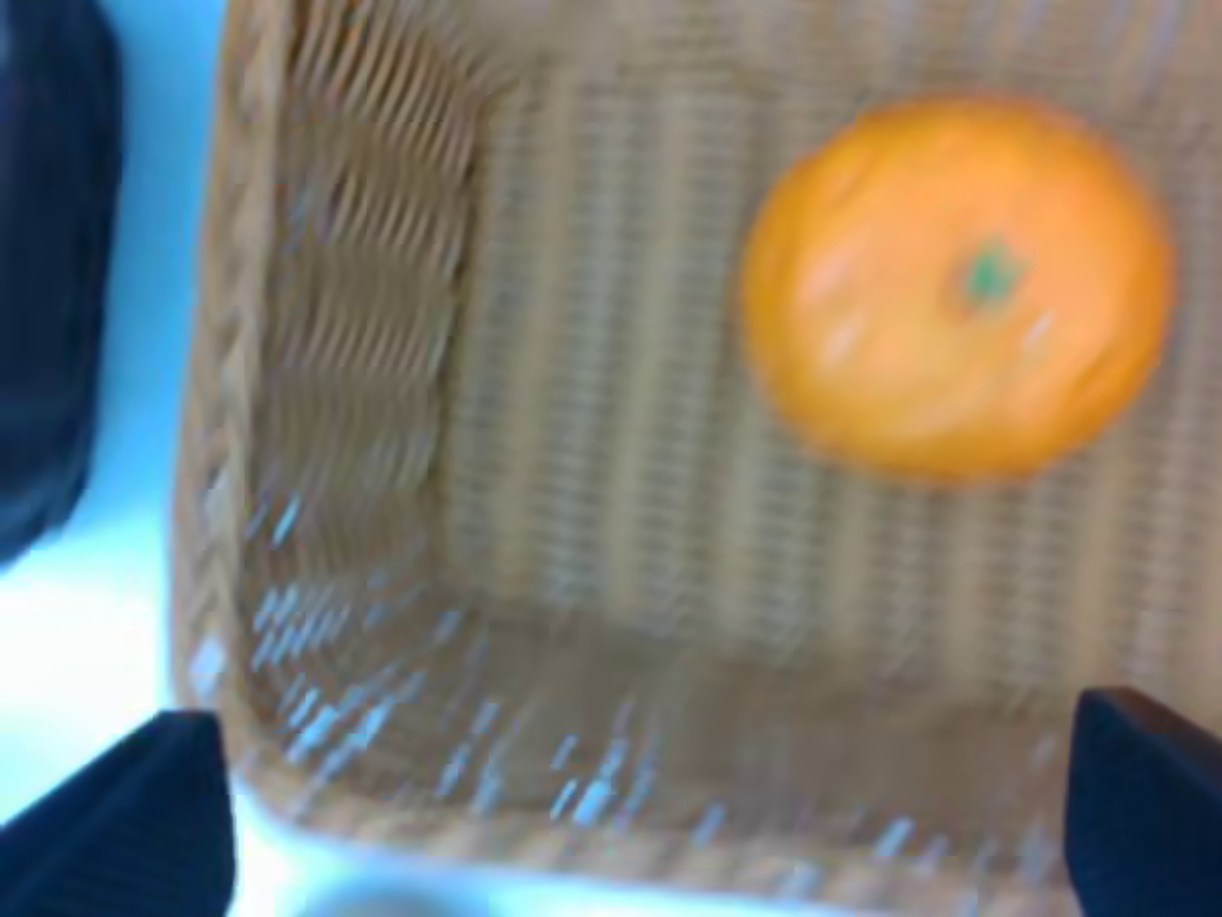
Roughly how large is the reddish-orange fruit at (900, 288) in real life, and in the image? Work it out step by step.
Actual span ≈ 7.3 cm
Endpoints: (741, 288), (1173, 288)
Span in pixels = 1173 - 741 = 432 px
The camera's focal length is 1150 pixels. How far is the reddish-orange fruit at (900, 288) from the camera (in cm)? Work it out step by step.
Distance = focal length · actual span / span in pixels = 1150 · 7.3 / 432 = 19.4 cm
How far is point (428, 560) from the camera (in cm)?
25.2
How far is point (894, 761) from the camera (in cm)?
22.0
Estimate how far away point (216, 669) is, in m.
0.197
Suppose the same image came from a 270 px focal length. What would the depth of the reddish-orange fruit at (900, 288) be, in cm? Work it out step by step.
Distance = focal length · actual span / span in pixels = 270 · 7.3 / 432 = 4.6 cm
